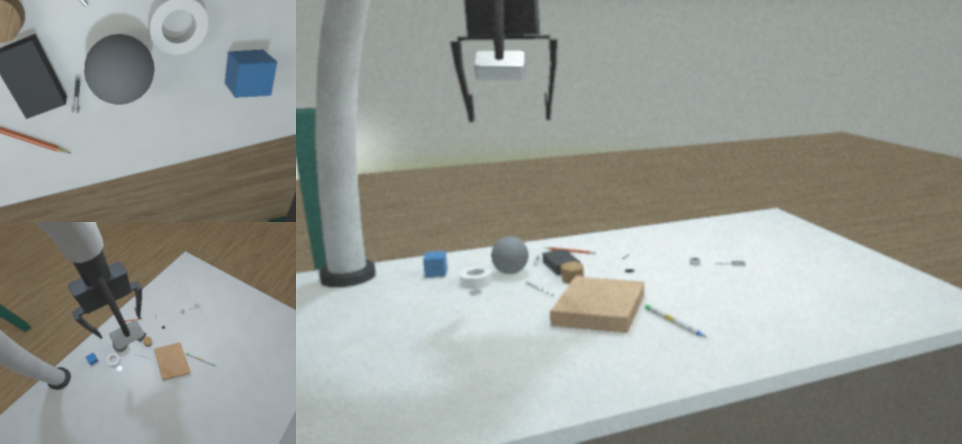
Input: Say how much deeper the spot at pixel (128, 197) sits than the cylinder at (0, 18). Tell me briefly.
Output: 113.9 centimetres farther.
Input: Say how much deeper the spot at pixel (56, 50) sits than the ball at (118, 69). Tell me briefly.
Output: 4.9 centimetres farther.
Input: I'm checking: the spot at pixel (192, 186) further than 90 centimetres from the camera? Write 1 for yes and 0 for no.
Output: 1
